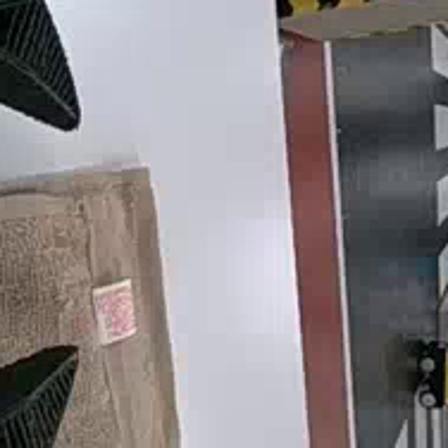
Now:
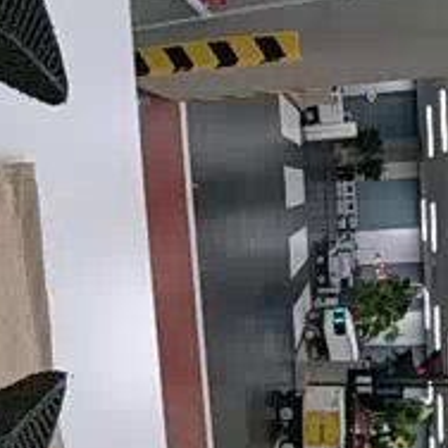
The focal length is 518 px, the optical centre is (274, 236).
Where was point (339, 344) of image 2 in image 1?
out of view
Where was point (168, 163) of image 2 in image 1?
[311, 108]
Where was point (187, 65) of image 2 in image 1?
[333, 1]
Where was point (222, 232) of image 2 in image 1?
[365, 177]
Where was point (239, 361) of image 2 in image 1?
[380, 310]
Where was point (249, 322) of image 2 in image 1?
[391, 271]
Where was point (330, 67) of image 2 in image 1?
out of view
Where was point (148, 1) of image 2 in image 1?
out of view
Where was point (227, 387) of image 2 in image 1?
[368, 336]
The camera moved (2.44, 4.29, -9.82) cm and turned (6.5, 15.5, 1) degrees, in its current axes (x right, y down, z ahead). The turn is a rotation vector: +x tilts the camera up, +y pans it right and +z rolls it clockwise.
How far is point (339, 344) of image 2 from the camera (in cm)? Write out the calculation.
In image 1: out of view, so can't triangulate
Depth ~ 725.2 cm
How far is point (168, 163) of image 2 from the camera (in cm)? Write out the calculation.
In image 1: (311, 108)
Lens distortion: small
Corrected for the turn = (311, 108) rotated by (-6.5, -15.5, -1) degrees = (168, 168)
Shift in y = 168 - 163 = 5 px, too small to triangulate
Depth ~ 291.2 cm
